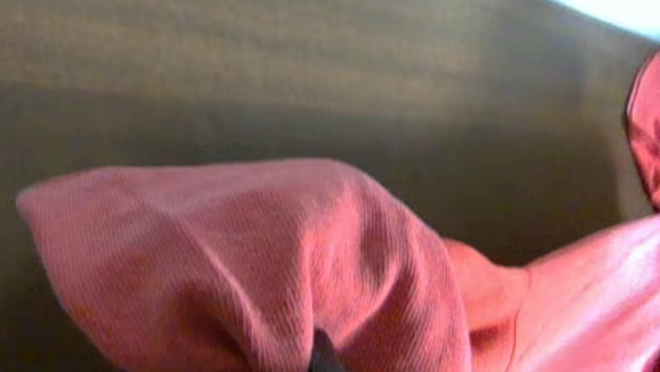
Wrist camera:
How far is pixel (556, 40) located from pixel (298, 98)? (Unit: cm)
Approximately 35.7 cm
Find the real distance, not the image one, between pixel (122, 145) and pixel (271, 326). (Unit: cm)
Approximately 17.2 cm
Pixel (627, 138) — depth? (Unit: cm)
Approximately 60.3 cm
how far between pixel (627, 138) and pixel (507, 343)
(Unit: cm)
Approximately 40.2 cm
